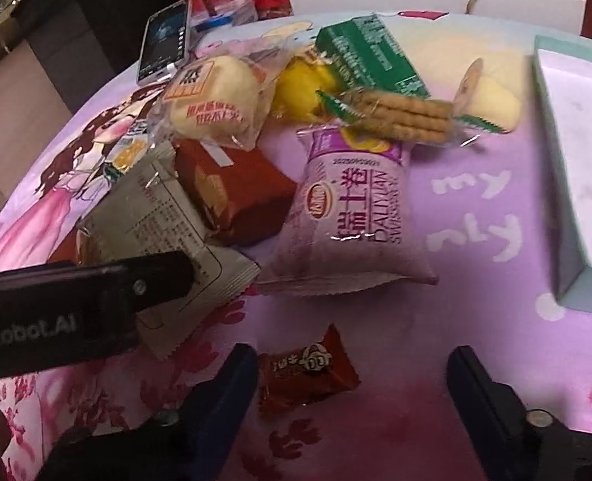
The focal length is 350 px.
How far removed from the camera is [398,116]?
0.467ft

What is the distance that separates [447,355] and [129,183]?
0.527 ft

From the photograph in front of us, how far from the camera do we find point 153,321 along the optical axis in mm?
147

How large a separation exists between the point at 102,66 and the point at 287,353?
0.696m

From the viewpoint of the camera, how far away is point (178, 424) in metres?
0.072

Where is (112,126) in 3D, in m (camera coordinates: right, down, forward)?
(-0.204, -0.125, 0.325)

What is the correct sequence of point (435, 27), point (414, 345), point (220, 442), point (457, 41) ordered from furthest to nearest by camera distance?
point (435, 27), point (457, 41), point (414, 345), point (220, 442)

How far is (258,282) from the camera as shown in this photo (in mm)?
129

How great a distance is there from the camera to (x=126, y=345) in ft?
0.232

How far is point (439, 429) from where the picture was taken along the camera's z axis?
10.0 cm

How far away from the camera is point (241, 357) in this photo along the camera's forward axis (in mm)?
102

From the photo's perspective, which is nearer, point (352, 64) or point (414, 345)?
point (414, 345)

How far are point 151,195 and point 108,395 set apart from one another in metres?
0.103

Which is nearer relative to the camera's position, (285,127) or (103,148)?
(285,127)

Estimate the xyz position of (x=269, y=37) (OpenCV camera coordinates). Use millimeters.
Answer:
(-39, -236, 352)

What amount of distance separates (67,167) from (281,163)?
0.273m

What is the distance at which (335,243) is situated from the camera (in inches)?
4.81
